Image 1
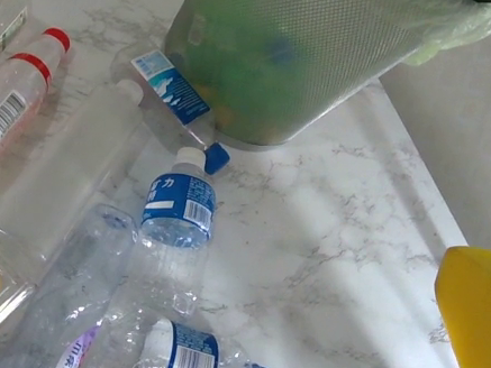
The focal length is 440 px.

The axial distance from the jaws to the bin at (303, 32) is 30.0 centimeters.
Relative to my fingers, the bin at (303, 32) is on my right.
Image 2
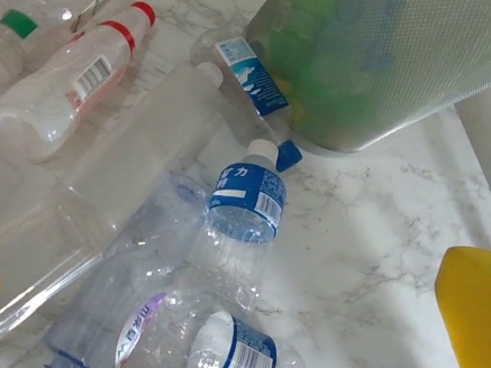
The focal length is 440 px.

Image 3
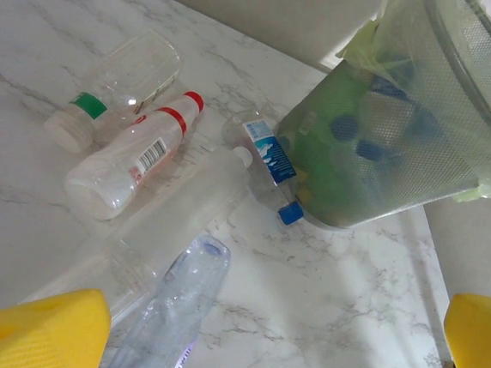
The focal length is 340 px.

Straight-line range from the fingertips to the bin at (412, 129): 30.6 centimeters.
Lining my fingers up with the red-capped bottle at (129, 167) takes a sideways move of 13.9 centimeters to the left.
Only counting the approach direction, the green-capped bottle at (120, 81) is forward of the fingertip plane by 29.4 centimeters.
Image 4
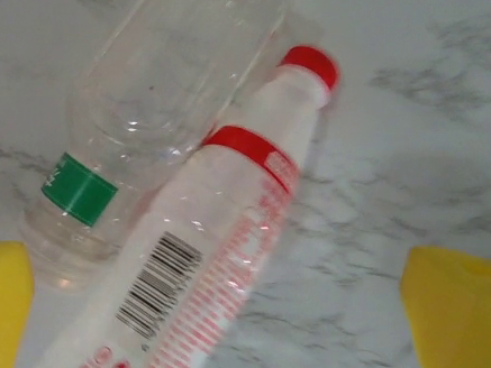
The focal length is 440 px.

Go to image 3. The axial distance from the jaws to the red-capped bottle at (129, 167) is 21.6 centimeters.
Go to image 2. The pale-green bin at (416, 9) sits 31.3 centimeters from the gripper's fingertips.
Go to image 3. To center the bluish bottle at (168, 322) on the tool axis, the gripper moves 11.1 centimeters to the left and 19.9 centimeters down.
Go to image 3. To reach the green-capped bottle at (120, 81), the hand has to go left.
